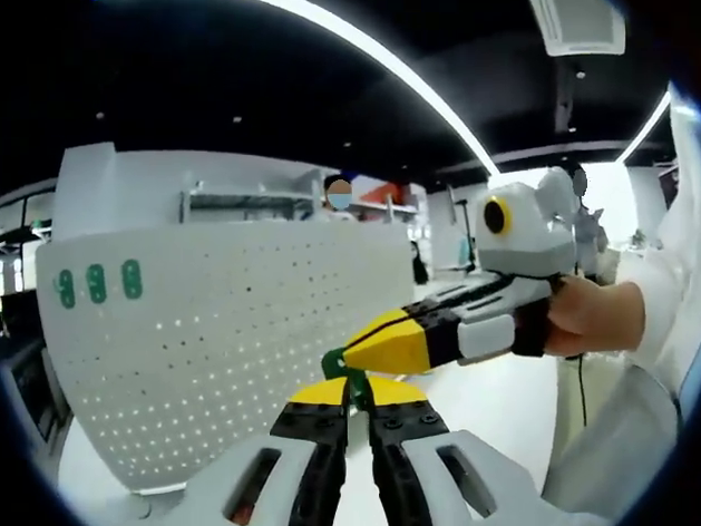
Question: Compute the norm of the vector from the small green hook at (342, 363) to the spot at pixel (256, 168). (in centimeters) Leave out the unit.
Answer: 318.6

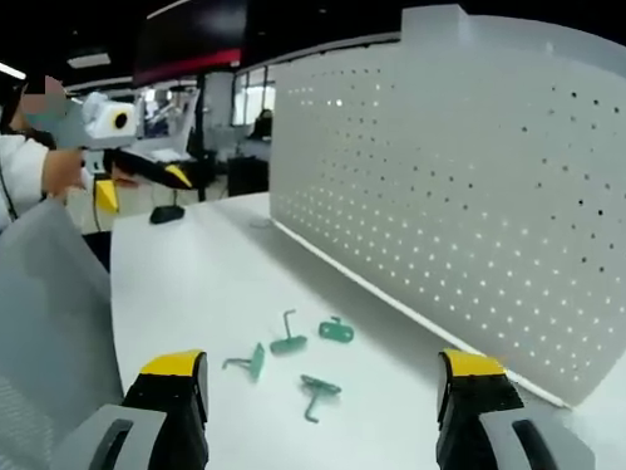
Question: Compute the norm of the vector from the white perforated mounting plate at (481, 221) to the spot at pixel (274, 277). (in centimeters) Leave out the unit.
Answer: 32.0

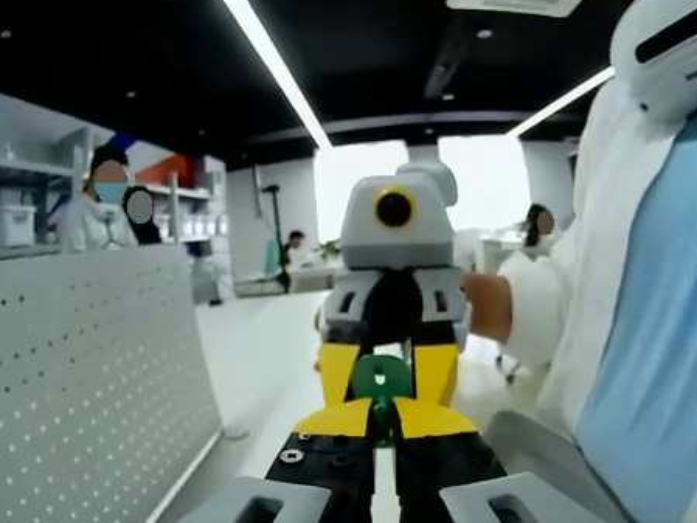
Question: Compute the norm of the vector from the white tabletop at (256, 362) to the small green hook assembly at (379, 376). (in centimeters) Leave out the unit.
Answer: 88.8

